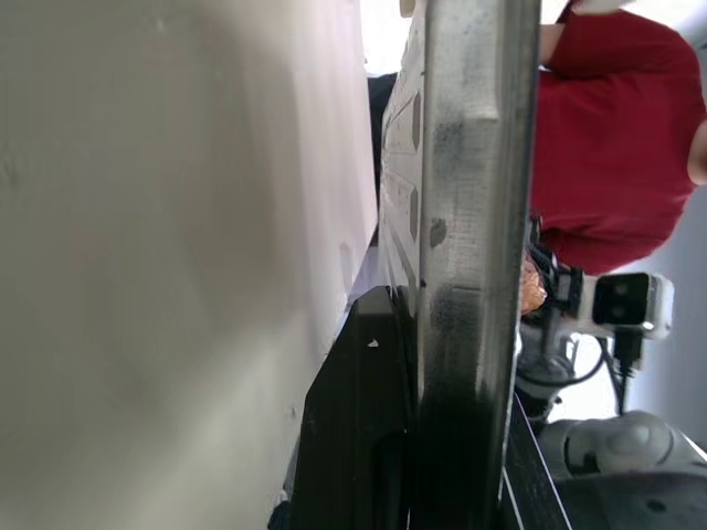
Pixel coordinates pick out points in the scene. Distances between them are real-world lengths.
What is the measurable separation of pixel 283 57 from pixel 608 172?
2.706 feet

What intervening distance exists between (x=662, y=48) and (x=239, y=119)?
100.1 centimetres

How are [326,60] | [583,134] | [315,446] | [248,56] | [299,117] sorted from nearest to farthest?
[315,446] → [248,56] → [299,117] → [326,60] → [583,134]

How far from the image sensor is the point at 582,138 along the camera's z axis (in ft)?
2.794

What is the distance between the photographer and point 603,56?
2.830 ft

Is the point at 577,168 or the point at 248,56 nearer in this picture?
the point at 248,56

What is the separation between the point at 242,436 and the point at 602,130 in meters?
0.923

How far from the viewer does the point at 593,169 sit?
861 millimetres

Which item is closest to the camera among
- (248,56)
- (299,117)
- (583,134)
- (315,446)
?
(315,446)

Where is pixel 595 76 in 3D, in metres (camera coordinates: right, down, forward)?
(0.495, -0.389, 0.878)

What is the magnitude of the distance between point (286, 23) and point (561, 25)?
0.861 meters

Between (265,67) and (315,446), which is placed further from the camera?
(265,67)

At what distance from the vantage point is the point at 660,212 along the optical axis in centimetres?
88.5

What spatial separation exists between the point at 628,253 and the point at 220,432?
1012mm

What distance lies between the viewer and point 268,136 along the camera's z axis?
0.740ft

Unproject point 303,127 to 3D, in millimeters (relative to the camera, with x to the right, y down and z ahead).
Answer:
(-33, -92, 286)

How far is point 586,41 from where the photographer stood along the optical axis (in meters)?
0.865

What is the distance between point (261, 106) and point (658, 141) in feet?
3.040

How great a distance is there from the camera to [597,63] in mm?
869

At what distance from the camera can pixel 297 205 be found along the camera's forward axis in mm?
265

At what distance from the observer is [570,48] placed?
878mm

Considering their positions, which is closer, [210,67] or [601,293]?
[210,67]

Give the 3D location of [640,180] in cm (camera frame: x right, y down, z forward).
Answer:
(57.6, -17.4, 86.5)
